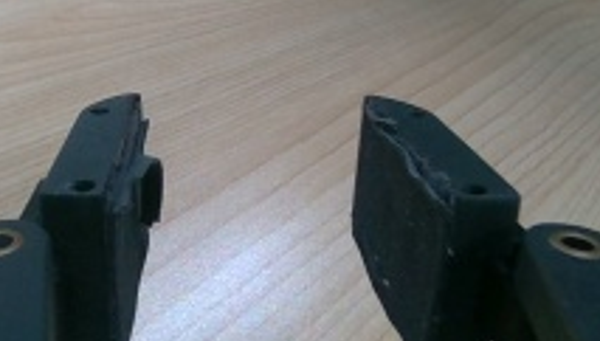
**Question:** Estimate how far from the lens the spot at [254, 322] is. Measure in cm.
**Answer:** around 18.0 centimetres

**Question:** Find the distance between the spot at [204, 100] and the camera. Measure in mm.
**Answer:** around 232 millimetres

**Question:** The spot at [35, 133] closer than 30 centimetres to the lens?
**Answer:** yes

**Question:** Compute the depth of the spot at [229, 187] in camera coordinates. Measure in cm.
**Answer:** around 20.9 centimetres

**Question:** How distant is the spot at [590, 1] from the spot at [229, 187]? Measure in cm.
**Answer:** around 27.5 centimetres

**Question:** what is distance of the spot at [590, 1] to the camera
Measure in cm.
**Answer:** around 37.8 centimetres

